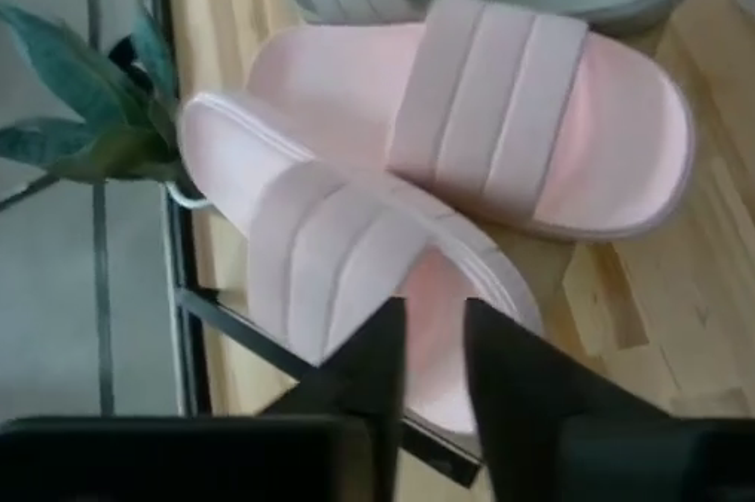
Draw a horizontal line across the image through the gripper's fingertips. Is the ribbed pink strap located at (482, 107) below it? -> no
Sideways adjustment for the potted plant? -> left: 8.3 inches
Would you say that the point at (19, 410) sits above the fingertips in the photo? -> no
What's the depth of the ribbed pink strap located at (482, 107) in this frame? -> 8.0 inches
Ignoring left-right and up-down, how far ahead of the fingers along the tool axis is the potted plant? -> 9.5 inches
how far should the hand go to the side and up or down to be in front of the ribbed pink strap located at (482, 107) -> right: 1.0 inches, up: 1.5 inches
